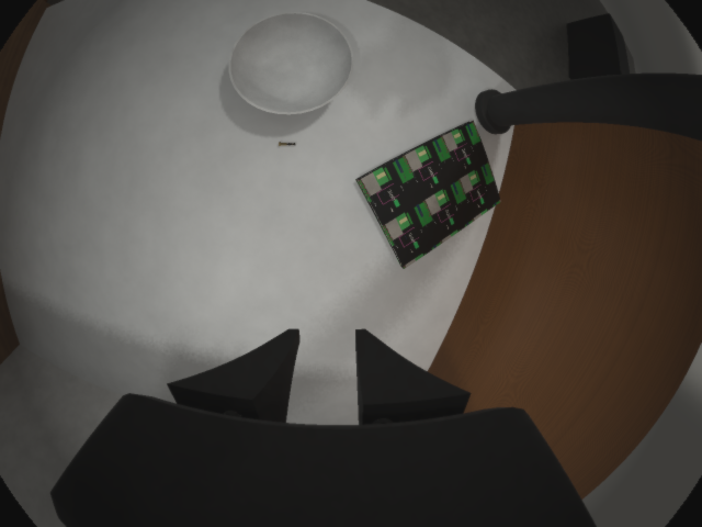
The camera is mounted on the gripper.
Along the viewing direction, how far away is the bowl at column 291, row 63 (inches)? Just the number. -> 11.0
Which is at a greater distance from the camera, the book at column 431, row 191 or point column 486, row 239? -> point column 486, row 239
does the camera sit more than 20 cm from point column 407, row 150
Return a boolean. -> true
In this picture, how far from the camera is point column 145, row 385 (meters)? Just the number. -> 0.379
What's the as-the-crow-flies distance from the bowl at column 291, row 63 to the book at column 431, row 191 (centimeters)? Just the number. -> 29.7
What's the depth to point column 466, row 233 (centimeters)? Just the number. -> 44.9
